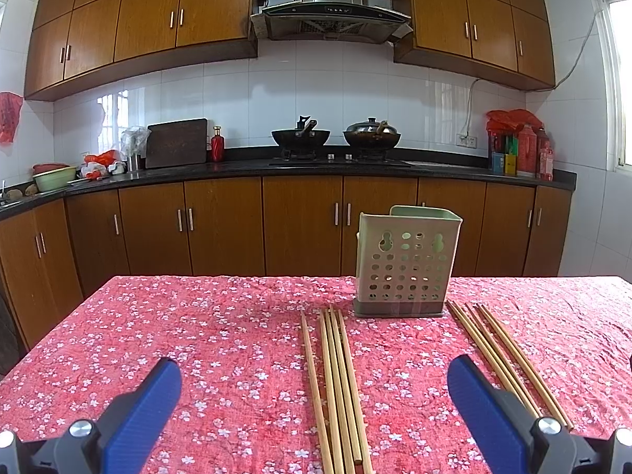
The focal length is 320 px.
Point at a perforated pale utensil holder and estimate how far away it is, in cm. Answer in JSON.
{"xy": [409, 247], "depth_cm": 39.0}
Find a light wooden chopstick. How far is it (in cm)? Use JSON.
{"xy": [304, 327], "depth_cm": 39.6}
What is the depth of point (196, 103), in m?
1.739
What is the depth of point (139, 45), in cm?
124.5
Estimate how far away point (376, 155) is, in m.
1.657
